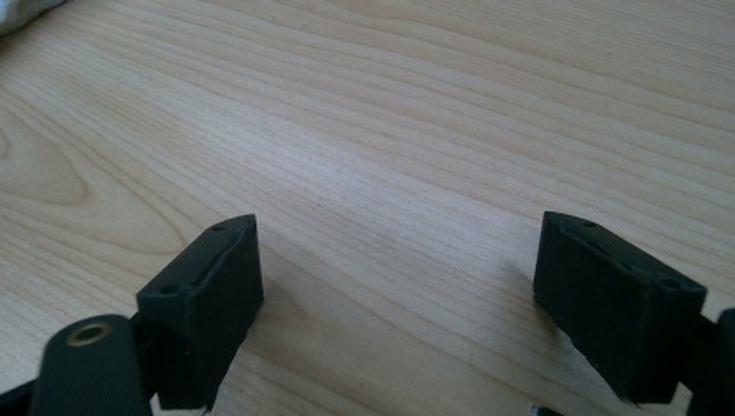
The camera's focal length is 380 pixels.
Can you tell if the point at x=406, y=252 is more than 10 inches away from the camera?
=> no
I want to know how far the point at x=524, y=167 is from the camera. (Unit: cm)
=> About 12.3 centimetres.
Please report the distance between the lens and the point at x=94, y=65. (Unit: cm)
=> Approximately 14.8 centimetres.
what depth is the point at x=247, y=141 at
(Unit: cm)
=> 12.9 centimetres, roughly.
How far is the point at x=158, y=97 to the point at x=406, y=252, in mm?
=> Estimated: 108 millimetres.
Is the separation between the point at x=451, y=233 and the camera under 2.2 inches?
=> no
